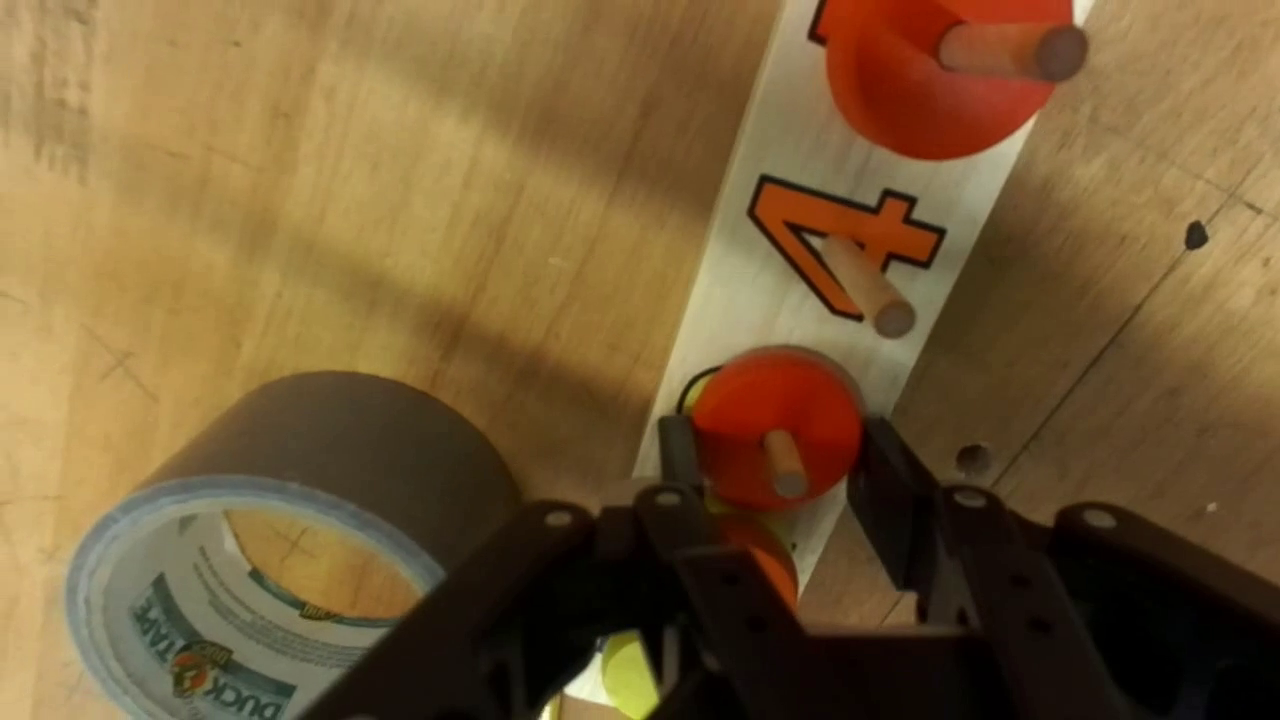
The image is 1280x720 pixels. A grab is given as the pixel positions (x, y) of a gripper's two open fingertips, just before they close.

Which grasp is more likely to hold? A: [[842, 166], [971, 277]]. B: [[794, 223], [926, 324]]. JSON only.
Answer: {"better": "B", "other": "slips"}

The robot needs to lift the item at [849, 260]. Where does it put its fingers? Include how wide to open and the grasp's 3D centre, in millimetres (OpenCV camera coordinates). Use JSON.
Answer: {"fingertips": [[808, 323], [911, 219]], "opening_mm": 31, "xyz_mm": [47, -20, 161]}

